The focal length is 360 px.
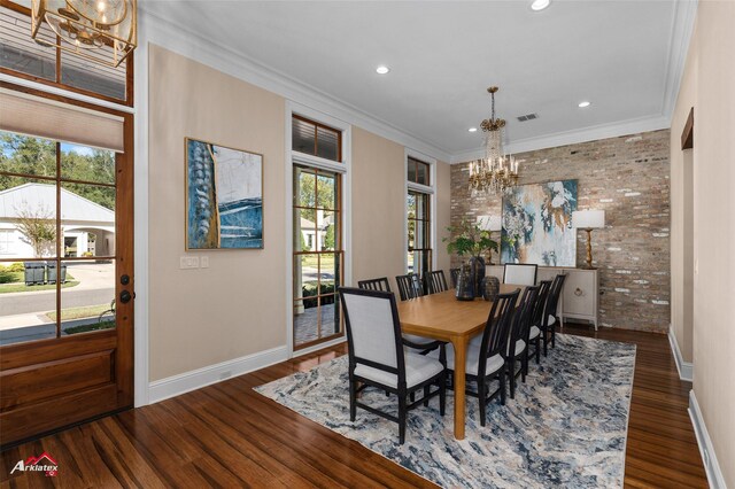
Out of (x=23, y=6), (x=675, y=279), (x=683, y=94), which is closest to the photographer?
(x=23, y=6)

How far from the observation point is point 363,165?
5.08 m

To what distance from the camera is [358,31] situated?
309 cm

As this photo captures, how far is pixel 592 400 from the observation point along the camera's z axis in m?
2.95

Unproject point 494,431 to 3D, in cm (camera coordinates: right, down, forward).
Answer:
(88, 130, 247)

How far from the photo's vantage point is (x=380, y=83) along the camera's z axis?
13.4 ft

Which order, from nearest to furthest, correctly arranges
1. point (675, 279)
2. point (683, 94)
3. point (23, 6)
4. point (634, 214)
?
point (23, 6), point (683, 94), point (675, 279), point (634, 214)

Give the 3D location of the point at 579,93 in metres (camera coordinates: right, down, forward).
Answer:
(2.58, -1.84, 4.33)

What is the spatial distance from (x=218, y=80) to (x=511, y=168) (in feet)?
10.3

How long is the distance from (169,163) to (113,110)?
529 millimetres

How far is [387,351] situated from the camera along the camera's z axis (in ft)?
7.64

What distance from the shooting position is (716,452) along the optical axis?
6.41ft

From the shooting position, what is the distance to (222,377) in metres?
3.41

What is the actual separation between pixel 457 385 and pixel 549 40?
10.1 ft

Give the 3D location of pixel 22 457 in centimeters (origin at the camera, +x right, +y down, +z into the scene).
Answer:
(-213, 131, 219)

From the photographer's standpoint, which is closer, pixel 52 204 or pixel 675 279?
pixel 52 204

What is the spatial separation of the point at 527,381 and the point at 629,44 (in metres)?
3.24

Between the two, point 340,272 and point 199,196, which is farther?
point 340,272

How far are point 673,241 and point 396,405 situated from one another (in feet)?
14.1

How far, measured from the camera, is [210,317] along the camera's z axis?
11.0ft

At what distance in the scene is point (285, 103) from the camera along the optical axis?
13.2 feet

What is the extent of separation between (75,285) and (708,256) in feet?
14.0

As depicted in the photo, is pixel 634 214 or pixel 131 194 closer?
pixel 131 194
